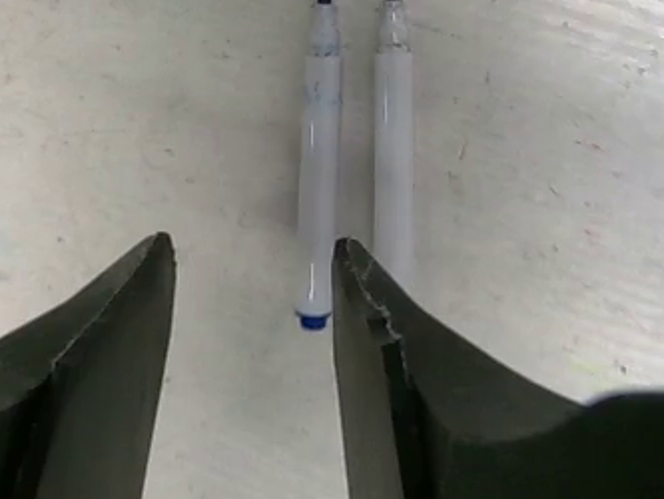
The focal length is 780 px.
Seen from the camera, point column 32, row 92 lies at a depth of 209 mm.
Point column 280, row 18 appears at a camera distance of 192 mm.
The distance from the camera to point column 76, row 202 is 217 mm.
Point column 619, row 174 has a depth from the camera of 190 mm.
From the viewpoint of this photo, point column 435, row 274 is 205 mm away.
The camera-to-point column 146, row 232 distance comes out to 216 mm.
